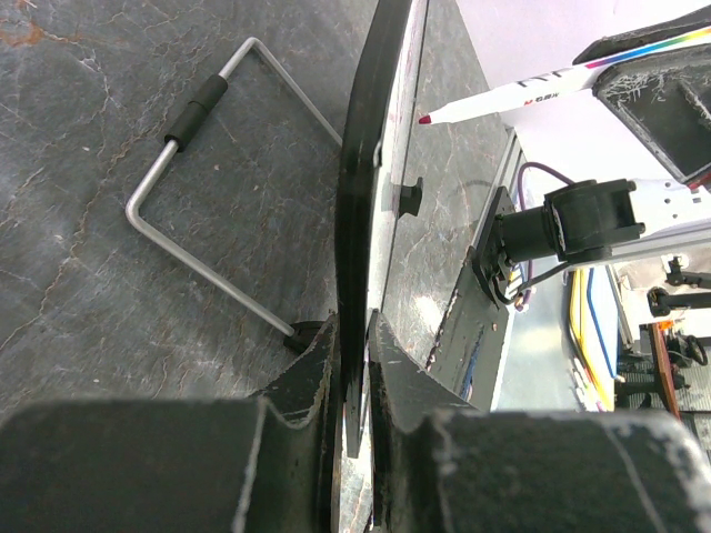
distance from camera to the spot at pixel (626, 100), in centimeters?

17.9 cm

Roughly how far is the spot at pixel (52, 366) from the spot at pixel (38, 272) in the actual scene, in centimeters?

3.4 cm

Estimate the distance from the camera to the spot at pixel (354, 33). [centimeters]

37.4 cm

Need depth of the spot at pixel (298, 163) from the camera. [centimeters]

27.8 cm

